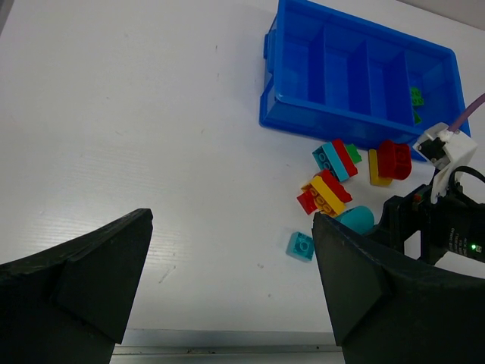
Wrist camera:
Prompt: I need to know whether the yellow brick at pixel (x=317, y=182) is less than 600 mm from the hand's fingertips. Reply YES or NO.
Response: YES.

